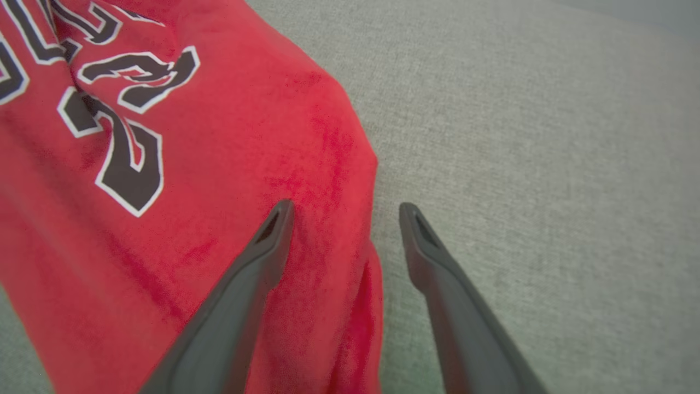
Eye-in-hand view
If you measured from the camera, would the spot at pixel (x=334, y=21) or the spot at pixel (x=59, y=87) be closer? Answer in a sentence.
Between the spot at pixel (x=334, y=21) and the spot at pixel (x=59, y=87), the one more in the foreground is the spot at pixel (x=59, y=87).

How far does the spot at pixel (x=208, y=318) lie from the point of view of this shot (m)? Answer in a sentence.
From the viewpoint of this photo, the spot at pixel (x=208, y=318) is 0.061 meters away.

Between the spot at pixel (x=459, y=53) and the spot at pixel (x=540, y=262), which is nearer the lens? Answer in a sentence.
Between the spot at pixel (x=540, y=262) and the spot at pixel (x=459, y=53), the one more in the foreground is the spot at pixel (x=540, y=262).

Estimate the distance between the camera and the spot at pixel (x=193, y=50). Answer in m. Answer in a sentence.
The spot at pixel (x=193, y=50) has a depth from the camera of 0.129 meters.

Straight-line distance, the spot at pixel (x=540, y=262) to the spot at pixel (x=193, y=50) (m)? Answer in a sentence.
Going straight from the spot at pixel (x=540, y=262) to the spot at pixel (x=193, y=50) covers 0.188 meters.

The spot at pixel (x=536, y=316) is how far from the camera (m)? Answer in a sentence.
The depth of the spot at pixel (x=536, y=316) is 0.103 meters.

What's the 3D distance the spot at pixel (x=536, y=316) to the spot at pixel (x=459, y=53) (m)? Answer in a sentence.
The spot at pixel (x=536, y=316) and the spot at pixel (x=459, y=53) sit about 0.157 meters from each other.

